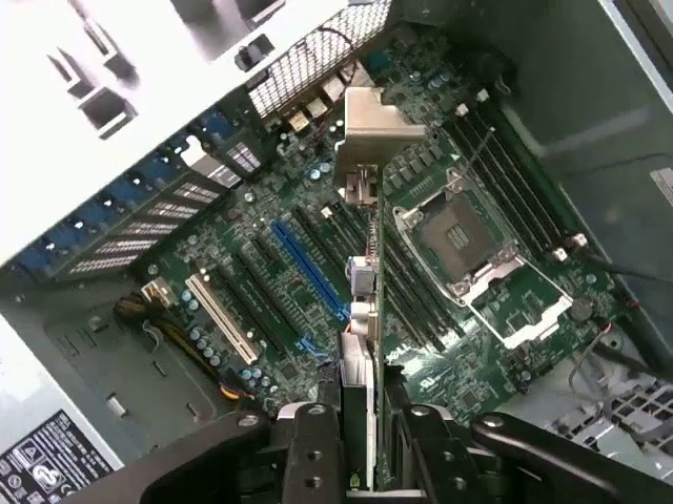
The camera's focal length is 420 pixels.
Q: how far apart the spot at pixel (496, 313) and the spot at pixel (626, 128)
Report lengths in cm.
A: 17.0
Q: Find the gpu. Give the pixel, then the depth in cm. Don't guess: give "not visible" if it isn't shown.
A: (363, 314), 15.0 centimetres
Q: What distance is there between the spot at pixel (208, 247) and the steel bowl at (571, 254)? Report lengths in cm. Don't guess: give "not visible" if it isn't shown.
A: not visible
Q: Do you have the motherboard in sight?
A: Yes
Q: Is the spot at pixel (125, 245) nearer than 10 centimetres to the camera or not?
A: No
